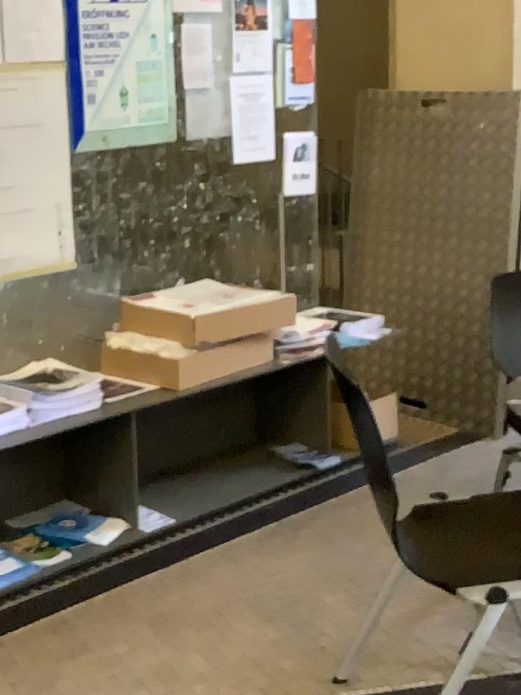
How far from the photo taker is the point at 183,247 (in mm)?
3995

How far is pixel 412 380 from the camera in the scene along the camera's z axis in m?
4.54

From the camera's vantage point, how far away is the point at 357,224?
4.84 metres

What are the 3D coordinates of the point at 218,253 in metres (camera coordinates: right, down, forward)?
(-0.15, -0.33, 4.14)

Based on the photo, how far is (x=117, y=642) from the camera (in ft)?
9.68

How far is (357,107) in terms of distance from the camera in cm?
477

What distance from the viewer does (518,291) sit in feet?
10.4

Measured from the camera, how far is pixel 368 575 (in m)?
3.30

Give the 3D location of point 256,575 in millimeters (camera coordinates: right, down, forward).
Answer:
(-12, 611, 3303)

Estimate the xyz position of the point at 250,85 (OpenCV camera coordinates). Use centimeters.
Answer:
(-3, -91, 408)

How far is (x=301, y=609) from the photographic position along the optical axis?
3.11 m

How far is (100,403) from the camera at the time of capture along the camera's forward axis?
338 centimetres
